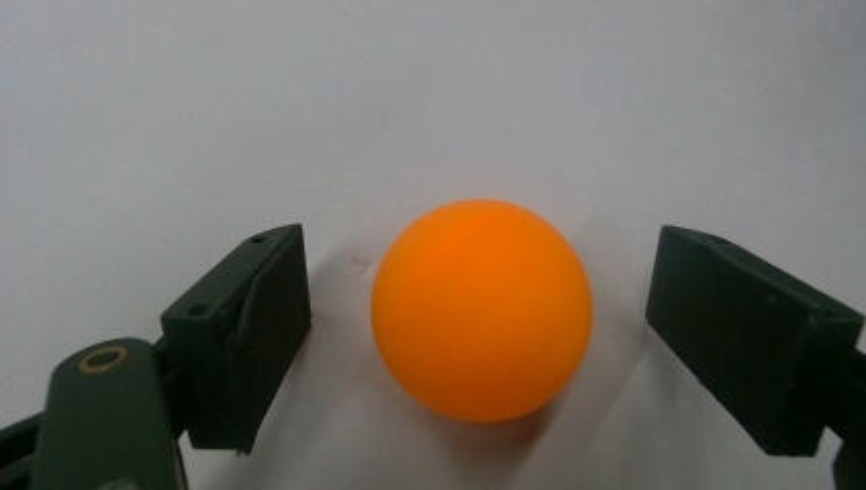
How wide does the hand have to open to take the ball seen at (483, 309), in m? Probably around 0.037 m.
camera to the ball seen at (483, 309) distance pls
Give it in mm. 69 mm, roughly.
